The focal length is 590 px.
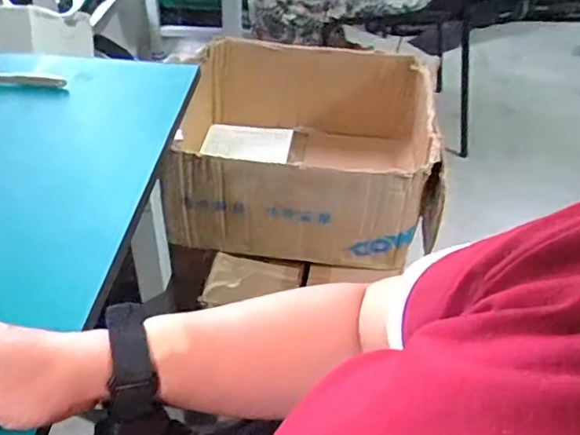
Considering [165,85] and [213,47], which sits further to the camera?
[213,47]

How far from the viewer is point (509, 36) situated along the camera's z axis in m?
2.413

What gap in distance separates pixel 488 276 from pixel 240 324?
0.166m

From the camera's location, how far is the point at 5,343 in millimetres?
320

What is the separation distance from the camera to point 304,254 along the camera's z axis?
79.2 centimetres

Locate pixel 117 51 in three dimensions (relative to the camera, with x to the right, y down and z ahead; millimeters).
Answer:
(-517, -497, 1746)

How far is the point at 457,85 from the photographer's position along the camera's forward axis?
2.247m

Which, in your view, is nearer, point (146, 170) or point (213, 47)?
point (146, 170)

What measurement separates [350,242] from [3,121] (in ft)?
1.447

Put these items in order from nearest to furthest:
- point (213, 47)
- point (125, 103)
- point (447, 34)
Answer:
point (125, 103), point (213, 47), point (447, 34)

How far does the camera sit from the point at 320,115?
42.23 inches

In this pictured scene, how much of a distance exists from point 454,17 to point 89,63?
1778 millimetres

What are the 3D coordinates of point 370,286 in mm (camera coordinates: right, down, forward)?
(54, 46, 396)

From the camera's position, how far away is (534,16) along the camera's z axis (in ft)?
8.186

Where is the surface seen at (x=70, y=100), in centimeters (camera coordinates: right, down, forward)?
(-24.6, -13.1, 65.0)

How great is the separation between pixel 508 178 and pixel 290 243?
1246 mm

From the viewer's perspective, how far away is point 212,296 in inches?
29.28

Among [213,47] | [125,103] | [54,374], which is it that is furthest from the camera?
[213,47]

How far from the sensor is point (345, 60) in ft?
3.053

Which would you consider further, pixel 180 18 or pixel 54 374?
pixel 180 18

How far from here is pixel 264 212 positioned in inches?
28.91

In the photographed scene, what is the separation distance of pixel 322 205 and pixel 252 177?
0.093 m

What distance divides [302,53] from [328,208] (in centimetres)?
30.8
